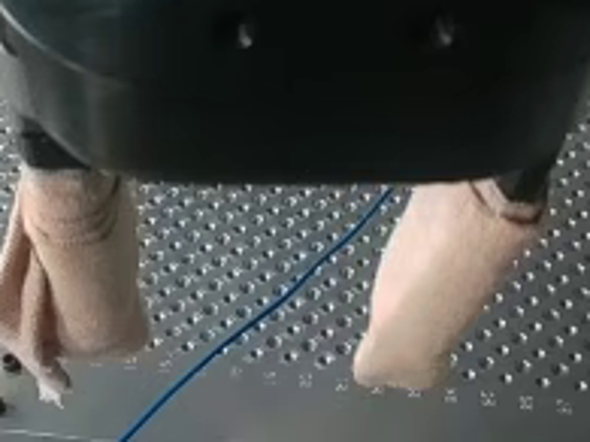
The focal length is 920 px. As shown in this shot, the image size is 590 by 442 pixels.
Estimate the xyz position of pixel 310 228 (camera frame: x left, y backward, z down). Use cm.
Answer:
(-1.0, -60.1, 0.5)

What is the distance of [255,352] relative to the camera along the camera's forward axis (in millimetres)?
527

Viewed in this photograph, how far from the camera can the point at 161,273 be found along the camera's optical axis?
56.3cm

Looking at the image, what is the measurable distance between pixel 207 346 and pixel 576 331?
215 millimetres

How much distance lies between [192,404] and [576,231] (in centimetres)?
27.8

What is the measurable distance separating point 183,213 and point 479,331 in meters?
0.202

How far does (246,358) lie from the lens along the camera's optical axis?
52.1 centimetres

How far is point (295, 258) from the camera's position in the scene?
1.909ft

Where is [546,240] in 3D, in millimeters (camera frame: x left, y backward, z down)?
(-159, -603, 13)

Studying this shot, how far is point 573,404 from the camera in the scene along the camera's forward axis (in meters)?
0.513

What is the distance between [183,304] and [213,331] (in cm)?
2.8

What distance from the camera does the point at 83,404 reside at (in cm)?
49.0

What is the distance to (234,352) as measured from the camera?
52.3 centimetres

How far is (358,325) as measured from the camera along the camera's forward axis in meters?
0.544

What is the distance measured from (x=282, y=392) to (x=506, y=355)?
0.131 metres

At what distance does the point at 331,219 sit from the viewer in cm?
61.0

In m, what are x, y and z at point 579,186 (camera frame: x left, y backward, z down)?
(-0.190, -0.643, -0.023)
